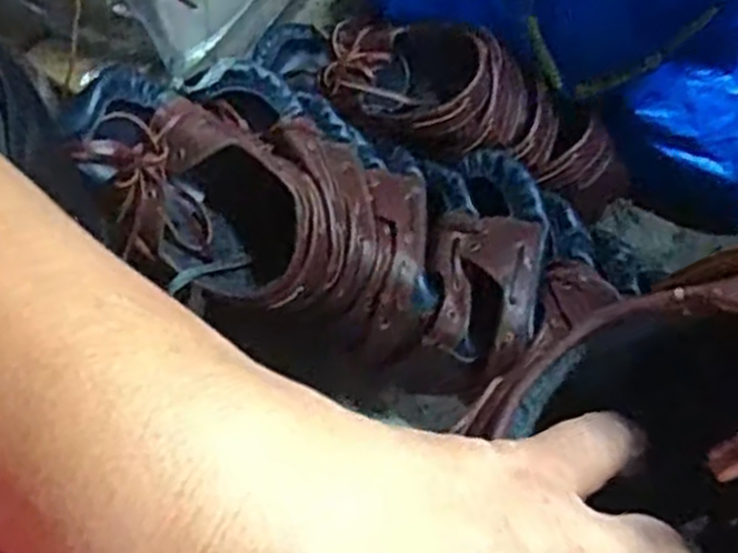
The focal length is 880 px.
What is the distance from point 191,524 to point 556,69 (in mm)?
691

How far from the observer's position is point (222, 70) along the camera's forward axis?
69.9 cm

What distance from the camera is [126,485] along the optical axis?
0.149 metres

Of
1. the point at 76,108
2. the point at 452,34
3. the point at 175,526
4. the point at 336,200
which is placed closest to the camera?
the point at 175,526

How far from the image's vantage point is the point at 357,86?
2.576 feet

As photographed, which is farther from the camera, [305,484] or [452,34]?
[452,34]

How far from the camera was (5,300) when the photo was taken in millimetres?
167

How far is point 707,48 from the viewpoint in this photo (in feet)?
2.464

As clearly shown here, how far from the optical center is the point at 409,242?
0.724 metres

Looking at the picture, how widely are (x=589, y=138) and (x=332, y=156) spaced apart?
23.5 cm

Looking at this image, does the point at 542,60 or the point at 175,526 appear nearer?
the point at 175,526

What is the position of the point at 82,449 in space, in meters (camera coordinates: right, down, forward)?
(-0.049, 0.030, 0.152)

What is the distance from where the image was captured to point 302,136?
0.715m

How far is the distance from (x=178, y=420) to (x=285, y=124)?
572 mm

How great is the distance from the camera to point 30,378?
15.7cm

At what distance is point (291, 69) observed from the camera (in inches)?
32.04

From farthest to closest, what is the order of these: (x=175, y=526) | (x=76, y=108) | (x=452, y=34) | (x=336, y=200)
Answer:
(x=452, y=34) > (x=336, y=200) > (x=76, y=108) > (x=175, y=526)

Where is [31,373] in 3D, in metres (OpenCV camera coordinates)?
(-0.060, 0.017, 0.157)

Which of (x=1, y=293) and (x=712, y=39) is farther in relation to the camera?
(x=712, y=39)

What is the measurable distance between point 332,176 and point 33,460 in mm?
579

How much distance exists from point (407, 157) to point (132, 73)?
243 mm

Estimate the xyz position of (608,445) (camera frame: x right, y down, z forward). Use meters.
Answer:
(0.057, 0.040, 0.209)

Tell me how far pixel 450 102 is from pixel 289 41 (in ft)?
0.554
